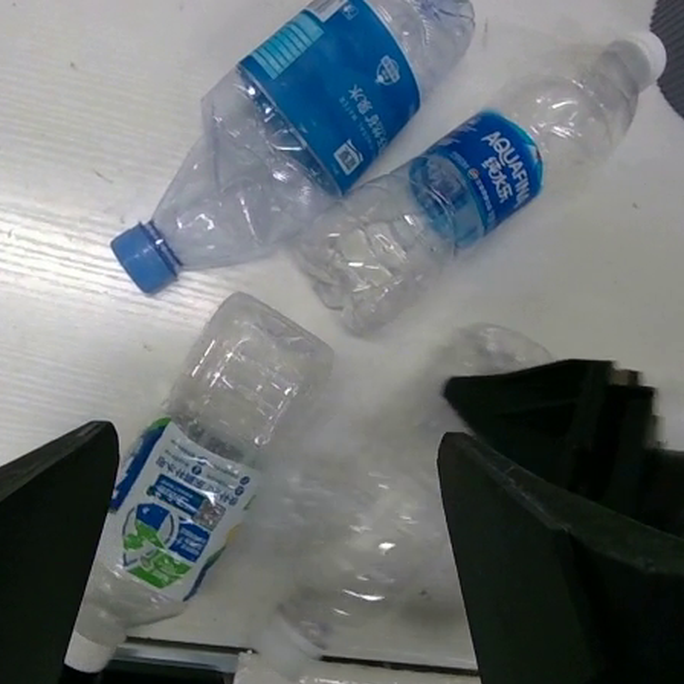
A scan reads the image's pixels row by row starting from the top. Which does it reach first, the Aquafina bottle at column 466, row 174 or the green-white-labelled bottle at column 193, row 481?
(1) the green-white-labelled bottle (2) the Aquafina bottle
2
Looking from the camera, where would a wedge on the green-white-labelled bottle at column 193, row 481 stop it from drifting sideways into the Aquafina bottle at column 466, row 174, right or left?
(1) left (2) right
2
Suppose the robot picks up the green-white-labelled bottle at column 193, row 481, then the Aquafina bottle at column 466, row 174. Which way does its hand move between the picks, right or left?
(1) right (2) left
1
